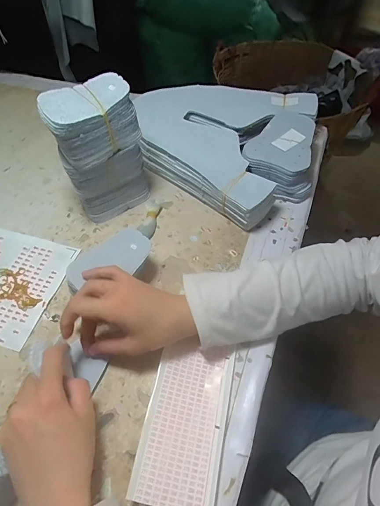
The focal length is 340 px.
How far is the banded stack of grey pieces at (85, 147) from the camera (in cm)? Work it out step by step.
Edges: (79, 83), (120, 214)
Actual size ≈ 17.5 cm
Size in the image = √((120 - 79)² + (214 - 83)²) = 137 px
Depth = focal length × actual size / size in the image = 340 × 17.5 / 137 = 43.4 cm
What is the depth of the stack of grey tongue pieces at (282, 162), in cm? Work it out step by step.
Edges: (282, 110), (282, 199)
Actual size ≈ 13.1 cm
Size in the image = 199 - 110 = 89 px
Depth = focal length × actual size / size in the image = 340 × 13.1 / 89 = 50.0 cm
